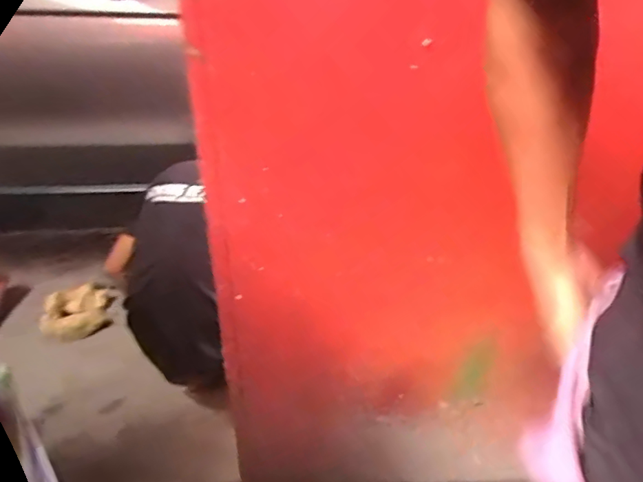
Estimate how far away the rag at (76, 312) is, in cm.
176.5
